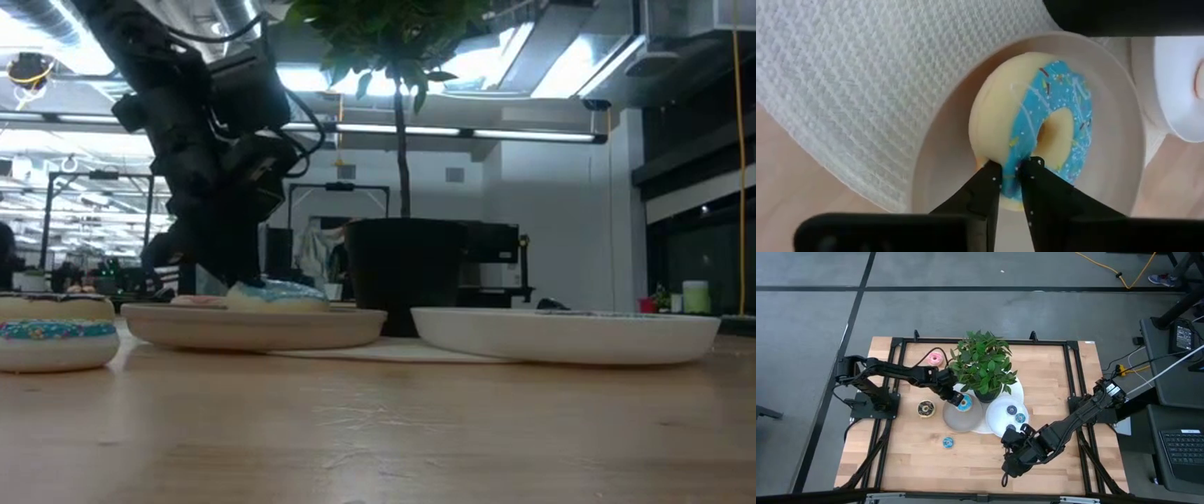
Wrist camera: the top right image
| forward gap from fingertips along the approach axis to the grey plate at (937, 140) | 0.8 centimetres |
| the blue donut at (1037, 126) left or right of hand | right |
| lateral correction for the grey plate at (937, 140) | left |
